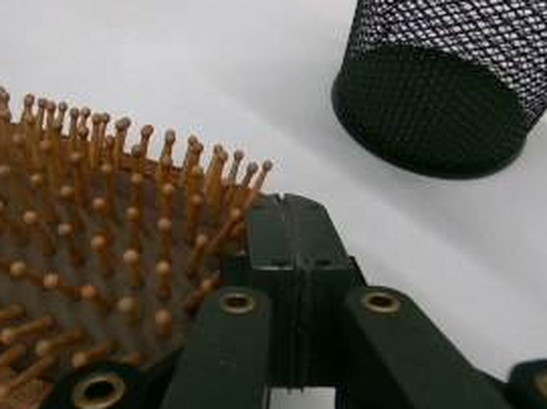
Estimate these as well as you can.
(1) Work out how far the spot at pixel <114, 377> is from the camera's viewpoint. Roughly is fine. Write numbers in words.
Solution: five centimetres
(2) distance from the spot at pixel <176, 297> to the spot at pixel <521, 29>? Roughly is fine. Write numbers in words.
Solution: twelve centimetres
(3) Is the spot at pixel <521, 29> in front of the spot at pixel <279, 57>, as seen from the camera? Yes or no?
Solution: yes
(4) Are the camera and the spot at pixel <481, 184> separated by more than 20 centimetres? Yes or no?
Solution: no
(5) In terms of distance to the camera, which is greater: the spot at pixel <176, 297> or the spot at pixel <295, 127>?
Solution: the spot at pixel <295, 127>
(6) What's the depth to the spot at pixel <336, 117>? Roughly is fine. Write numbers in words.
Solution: nineteen centimetres
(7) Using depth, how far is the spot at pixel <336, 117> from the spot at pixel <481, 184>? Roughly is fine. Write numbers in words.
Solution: six centimetres
